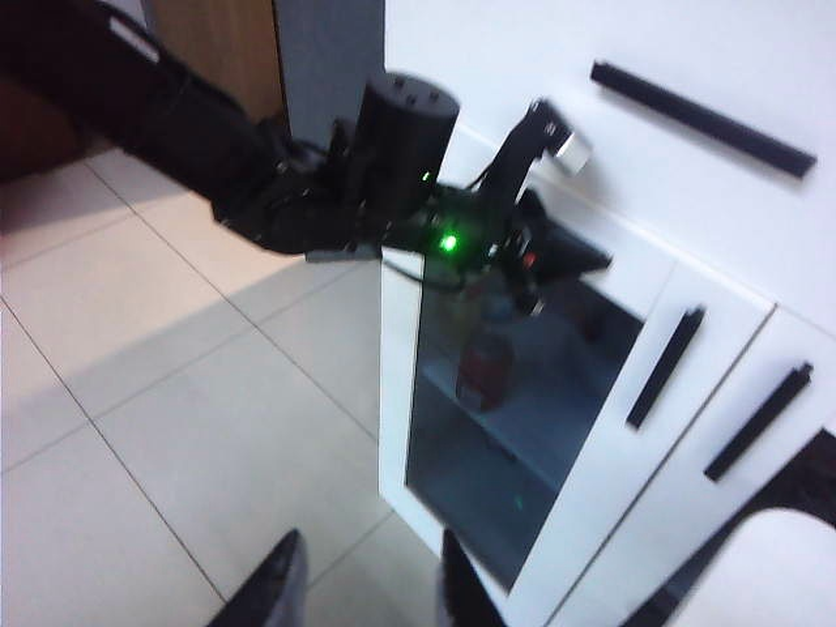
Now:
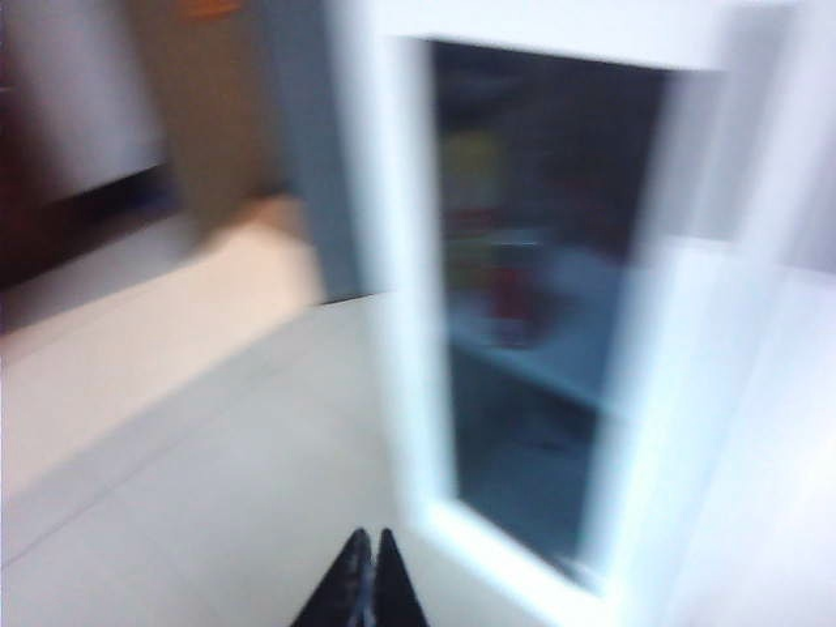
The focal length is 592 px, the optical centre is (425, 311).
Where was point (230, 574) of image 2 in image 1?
[207, 510]
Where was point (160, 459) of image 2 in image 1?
[150, 392]
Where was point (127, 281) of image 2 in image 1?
[126, 197]
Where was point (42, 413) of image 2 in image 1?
[40, 326]
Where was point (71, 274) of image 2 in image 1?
[70, 178]
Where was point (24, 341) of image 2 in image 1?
[22, 245]
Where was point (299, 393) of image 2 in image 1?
[284, 349]
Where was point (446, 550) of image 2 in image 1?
[394, 520]
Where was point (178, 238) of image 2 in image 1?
hidden
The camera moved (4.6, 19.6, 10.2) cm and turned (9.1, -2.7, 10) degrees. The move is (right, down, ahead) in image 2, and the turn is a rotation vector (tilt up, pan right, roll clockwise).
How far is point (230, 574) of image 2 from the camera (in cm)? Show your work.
Match in image 1: (207, 510)
Lens distortion: small
With the camera's turn undone = (207, 510) rotated by (-9.1, 2.7, -10) degrees = (271, 653)
Disparity in y = 653 − 574 = 79 px
Pixels from centre = 653 − 311 = 342 px
Depth = (focal length × move down − pixels from centre × move ahead) / disparity = (592 × 19.6 − 342 × 10.2) / 79 = (11603.2 − 3488.4) / 79 = 8114.8 / 79 = 102.7 cm
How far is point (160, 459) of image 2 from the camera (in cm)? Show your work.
Match in image 1: (150, 392)
Lens distortion: small
With the camera's turn undone = (150, 392) rotated by (-9.1, 2.7, -10) degrees = (199, 534)
Disparity in y = 534 − 459 = 75 px
Pixels from centre = 534 − 311 = 223 px
Depth = (focal length × move down − pixels from centre × move ahead) / disparity = (592 × 19.6 − 223 × 10.2) / 75 = (11603.2 − 2274.6) / 75 = 9328.6 / 75 = 124.4 cm
